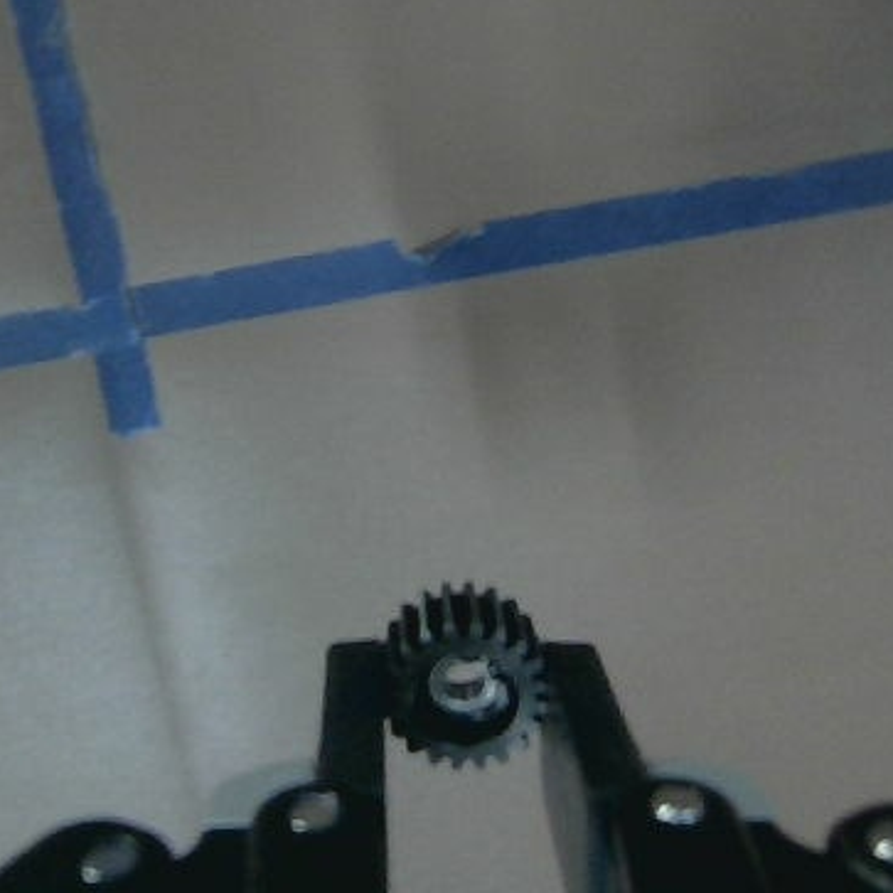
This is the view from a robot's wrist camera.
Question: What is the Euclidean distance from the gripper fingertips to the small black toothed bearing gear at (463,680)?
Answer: approx. 15 millimeters

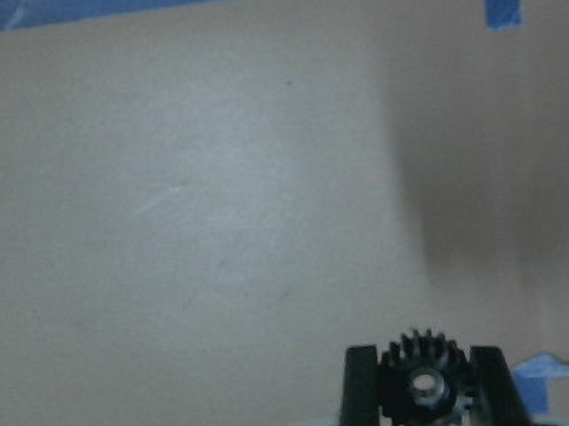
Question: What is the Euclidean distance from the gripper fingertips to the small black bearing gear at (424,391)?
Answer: approx. 16 millimeters

